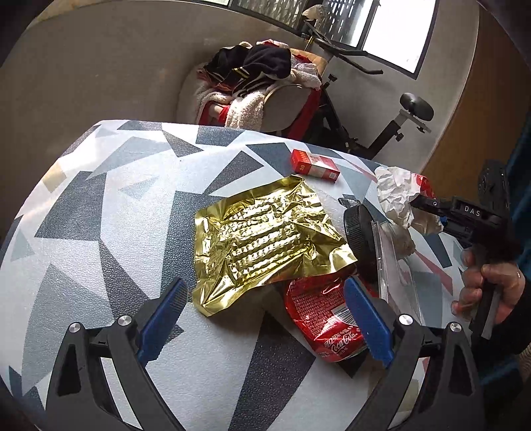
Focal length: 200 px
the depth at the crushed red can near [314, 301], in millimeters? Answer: 147 millimeters
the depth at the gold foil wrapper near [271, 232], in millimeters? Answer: 164 millimeters
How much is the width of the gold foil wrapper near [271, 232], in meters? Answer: 0.127 meters
